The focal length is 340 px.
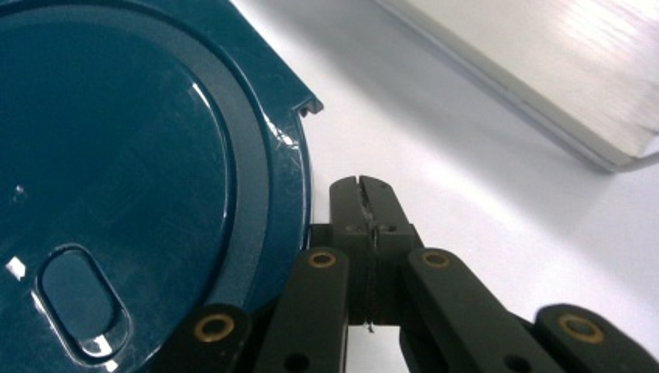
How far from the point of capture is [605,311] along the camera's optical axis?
0.478ft

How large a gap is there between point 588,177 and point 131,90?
193 mm

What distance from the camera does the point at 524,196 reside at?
0.517 feet

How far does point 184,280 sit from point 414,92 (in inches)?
5.37

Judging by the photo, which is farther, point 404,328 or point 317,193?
point 317,193

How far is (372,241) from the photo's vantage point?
8.1 centimetres

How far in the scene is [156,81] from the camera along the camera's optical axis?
0.326 feet

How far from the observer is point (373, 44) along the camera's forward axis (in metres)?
0.178

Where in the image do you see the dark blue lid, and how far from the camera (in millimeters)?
(140,179), 94 millimeters

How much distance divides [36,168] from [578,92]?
0.211 meters

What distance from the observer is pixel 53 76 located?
0.100 meters

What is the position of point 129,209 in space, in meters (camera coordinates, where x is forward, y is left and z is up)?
(0.093, 0.055, -0.006)

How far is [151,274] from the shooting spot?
8.9 cm

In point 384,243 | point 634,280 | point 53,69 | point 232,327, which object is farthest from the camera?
point 634,280

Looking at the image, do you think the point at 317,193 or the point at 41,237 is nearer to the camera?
the point at 41,237

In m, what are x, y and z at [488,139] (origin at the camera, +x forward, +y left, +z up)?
(0.164, -0.078, 0.023)

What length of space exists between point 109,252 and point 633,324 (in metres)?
0.202

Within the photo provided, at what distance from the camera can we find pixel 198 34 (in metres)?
0.103
